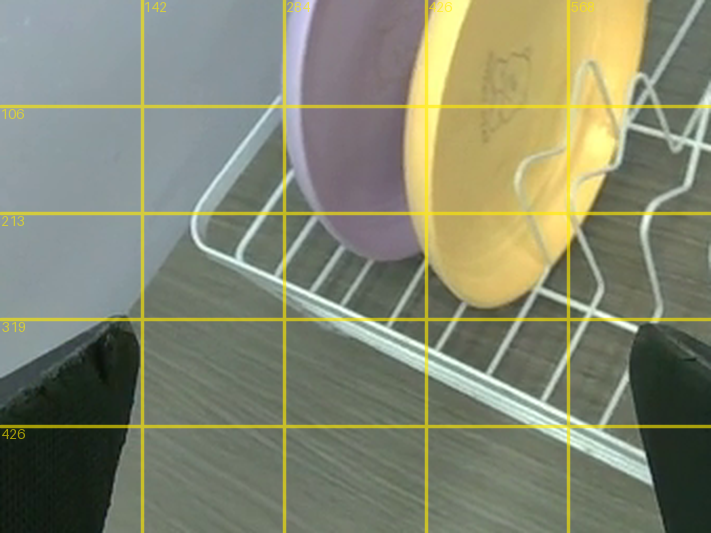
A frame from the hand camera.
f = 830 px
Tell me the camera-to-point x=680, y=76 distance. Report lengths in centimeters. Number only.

45.7

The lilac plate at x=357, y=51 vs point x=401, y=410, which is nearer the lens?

lilac plate at x=357, y=51

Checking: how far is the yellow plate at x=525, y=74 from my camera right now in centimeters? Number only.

37.0

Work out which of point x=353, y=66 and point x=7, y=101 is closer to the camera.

point x=353, y=66

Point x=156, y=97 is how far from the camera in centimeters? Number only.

50.4

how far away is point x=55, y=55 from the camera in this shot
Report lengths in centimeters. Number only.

44.0

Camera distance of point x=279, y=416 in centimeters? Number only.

44.0

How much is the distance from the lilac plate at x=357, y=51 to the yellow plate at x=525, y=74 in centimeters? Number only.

7.7

